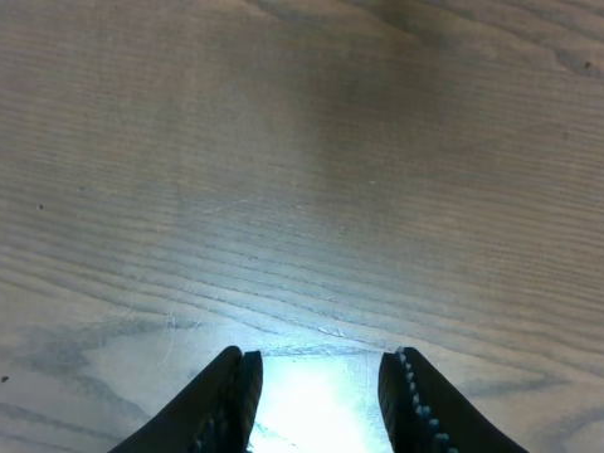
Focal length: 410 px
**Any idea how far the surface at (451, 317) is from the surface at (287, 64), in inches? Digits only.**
6.9

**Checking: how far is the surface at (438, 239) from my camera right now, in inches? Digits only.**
9.3

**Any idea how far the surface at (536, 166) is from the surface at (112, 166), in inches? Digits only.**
9.7

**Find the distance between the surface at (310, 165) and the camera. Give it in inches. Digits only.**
9.3

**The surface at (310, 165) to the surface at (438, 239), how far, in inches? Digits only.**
3.4

